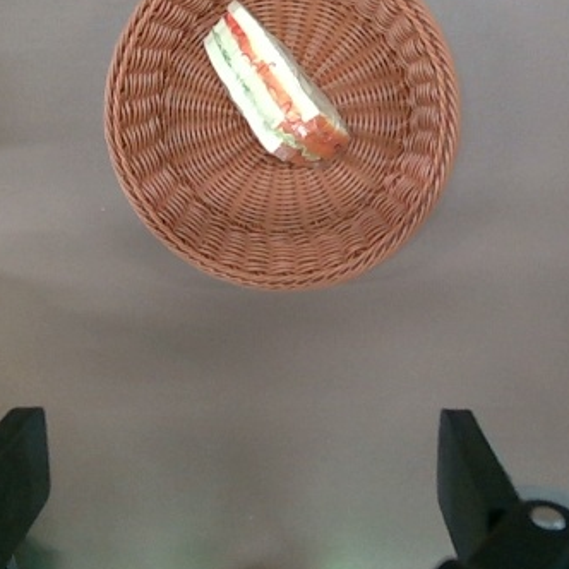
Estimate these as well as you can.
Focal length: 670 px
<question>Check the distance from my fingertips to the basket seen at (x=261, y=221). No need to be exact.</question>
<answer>~449 mm</answer>
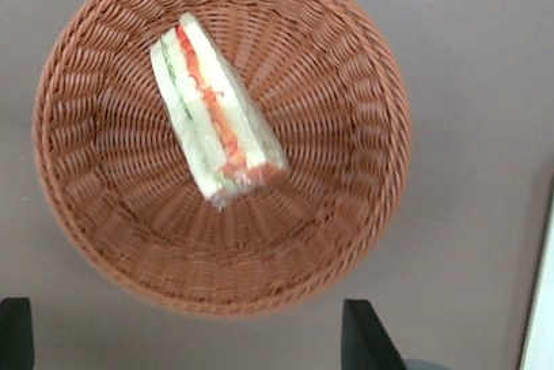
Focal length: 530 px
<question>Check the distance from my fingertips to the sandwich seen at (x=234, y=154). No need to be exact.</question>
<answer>~178 mm</answer>
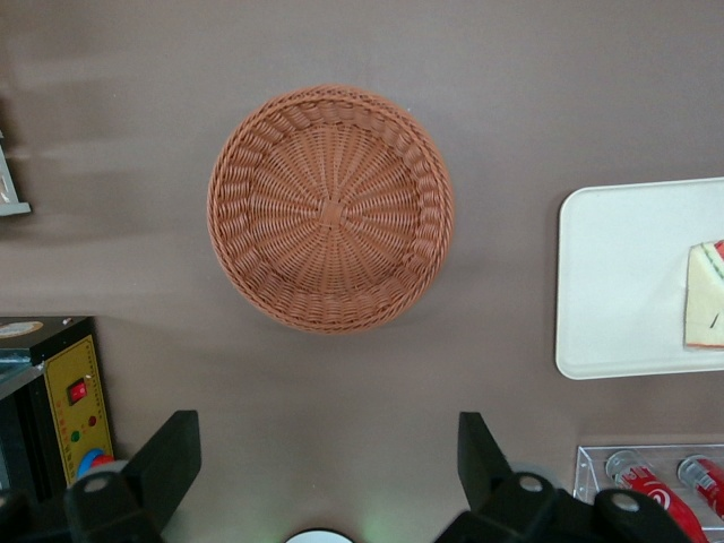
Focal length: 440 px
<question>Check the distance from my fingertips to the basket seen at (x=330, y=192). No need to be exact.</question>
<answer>~426 mm</answer>
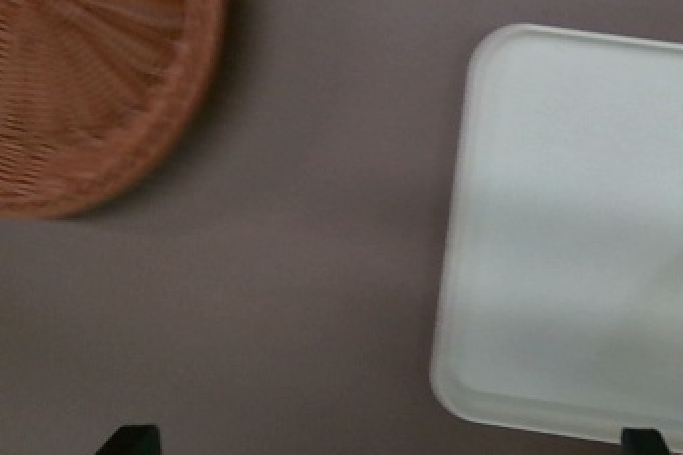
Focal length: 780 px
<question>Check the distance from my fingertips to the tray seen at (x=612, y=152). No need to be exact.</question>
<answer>~350 mm</answer>
